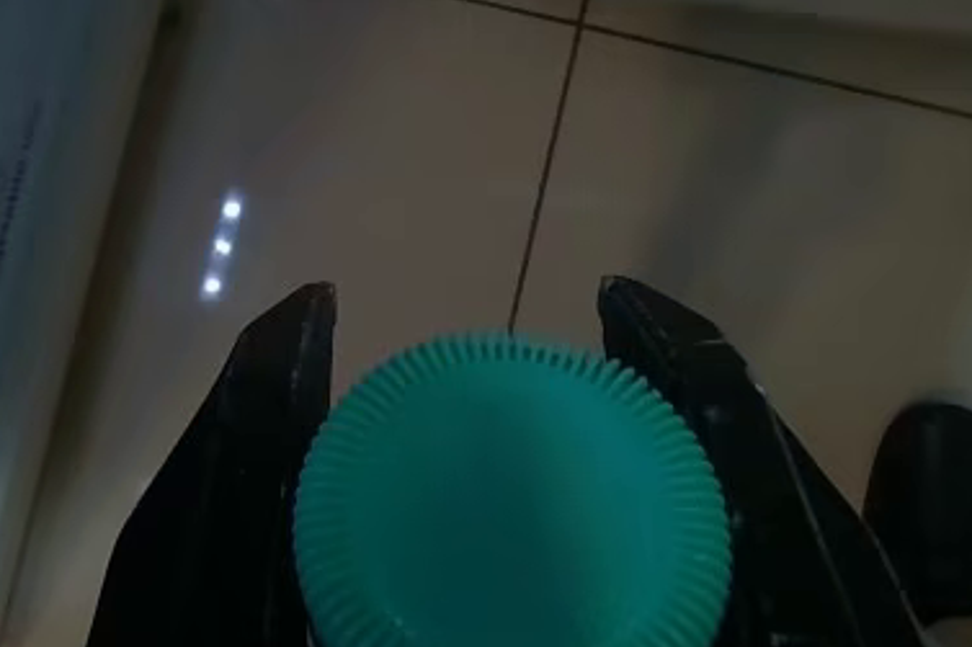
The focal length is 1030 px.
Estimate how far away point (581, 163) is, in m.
0.65
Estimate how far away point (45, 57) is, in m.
0.48
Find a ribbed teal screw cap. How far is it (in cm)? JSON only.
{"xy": [516, 542], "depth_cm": 6.7}
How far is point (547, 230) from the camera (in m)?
0.65
